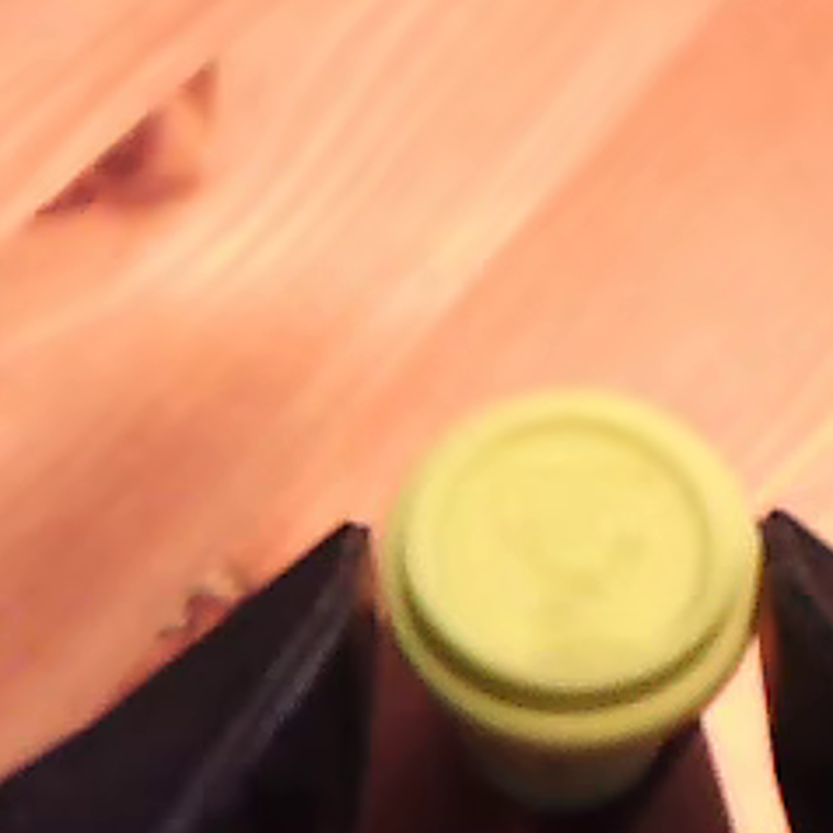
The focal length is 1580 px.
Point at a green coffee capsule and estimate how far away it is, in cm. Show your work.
Location: (572, 586)
Endpoints: (434, 448), (698, 712)
Size in pixels = √((698 − 434)² + (712 − 448)²) = 373 px
Actual size ≈ 3.1 cm
Depth = focal length × actual size / size in pixels = 1580 × 3.1 / 373 = 13.1 cm
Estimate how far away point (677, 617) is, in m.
0.12
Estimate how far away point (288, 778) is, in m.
0.10
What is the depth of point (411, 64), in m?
0.20
